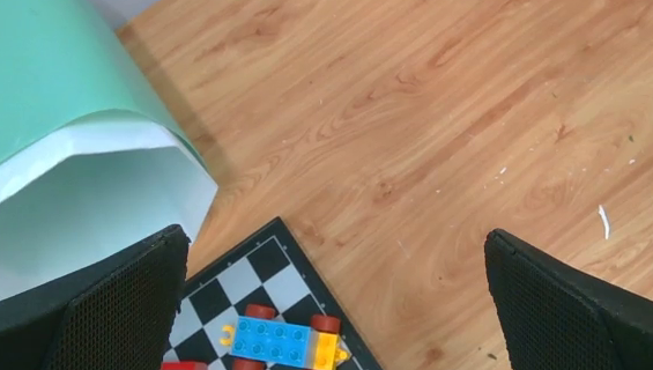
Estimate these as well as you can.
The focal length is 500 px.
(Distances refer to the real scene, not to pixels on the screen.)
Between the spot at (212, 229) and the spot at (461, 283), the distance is 10.7 inches.
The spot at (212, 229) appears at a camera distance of 21.8 inches.
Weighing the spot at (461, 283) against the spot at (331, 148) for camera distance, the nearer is the spot at (461, 283).
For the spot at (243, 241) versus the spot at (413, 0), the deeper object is the spot at (413, 0).
